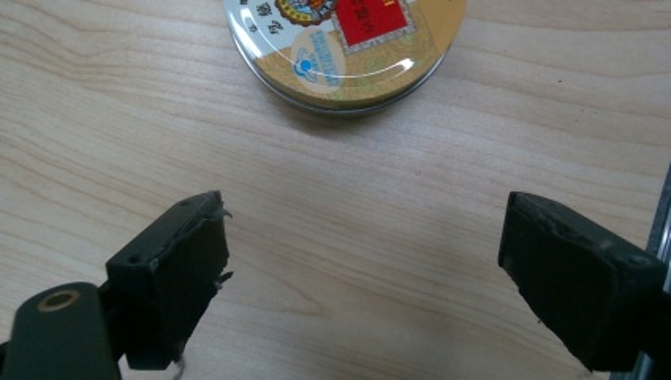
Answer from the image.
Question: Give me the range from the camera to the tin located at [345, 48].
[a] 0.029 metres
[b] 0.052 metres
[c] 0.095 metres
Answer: c

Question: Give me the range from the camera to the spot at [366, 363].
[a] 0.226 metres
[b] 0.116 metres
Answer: b

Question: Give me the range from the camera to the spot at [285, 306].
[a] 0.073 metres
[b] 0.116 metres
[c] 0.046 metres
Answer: b

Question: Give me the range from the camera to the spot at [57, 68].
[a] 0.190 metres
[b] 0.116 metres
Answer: b

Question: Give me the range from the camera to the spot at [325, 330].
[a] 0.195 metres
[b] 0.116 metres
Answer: b

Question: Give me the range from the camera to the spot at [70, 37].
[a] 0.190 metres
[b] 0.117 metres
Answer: b

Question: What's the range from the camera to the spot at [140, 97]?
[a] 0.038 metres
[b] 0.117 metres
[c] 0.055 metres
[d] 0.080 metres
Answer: b

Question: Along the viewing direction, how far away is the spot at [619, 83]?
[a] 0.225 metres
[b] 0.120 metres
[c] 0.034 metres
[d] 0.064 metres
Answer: b

